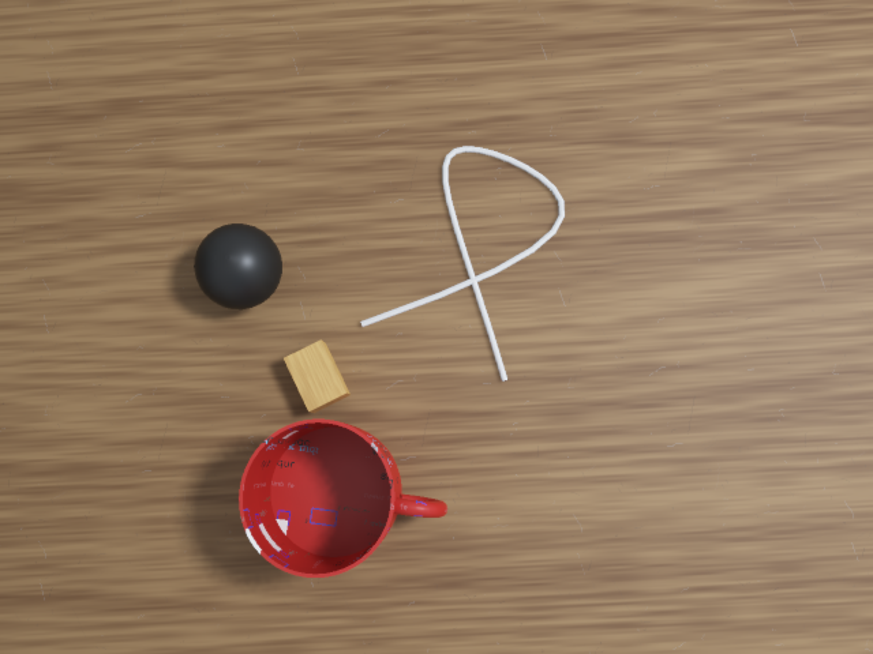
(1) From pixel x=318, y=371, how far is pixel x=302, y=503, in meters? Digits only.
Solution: 0.093
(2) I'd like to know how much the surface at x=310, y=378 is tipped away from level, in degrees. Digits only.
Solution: 0
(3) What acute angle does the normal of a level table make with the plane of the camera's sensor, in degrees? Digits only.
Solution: 82
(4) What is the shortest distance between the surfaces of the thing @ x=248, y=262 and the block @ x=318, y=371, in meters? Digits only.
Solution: 0.041
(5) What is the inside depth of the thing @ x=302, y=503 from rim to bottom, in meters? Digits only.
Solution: 0.076
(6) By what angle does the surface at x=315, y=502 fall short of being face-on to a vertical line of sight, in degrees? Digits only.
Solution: 0
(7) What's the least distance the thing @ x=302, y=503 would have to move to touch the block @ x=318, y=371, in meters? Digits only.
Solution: 0.010
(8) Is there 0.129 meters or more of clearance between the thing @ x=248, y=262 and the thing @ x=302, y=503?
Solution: No.
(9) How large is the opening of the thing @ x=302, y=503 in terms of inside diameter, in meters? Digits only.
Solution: 0.090
